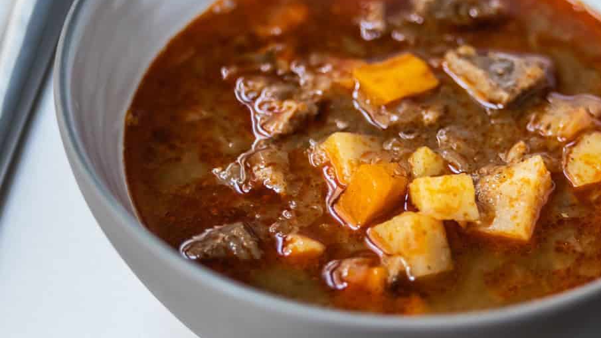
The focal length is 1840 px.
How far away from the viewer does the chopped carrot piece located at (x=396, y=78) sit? 0.464 meters
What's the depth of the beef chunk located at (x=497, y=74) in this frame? 0.463 meters
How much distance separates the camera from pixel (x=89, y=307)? 0.428 meters
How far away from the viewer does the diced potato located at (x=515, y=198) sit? 0.425 meters
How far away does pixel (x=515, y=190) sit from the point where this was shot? 0.426 meters
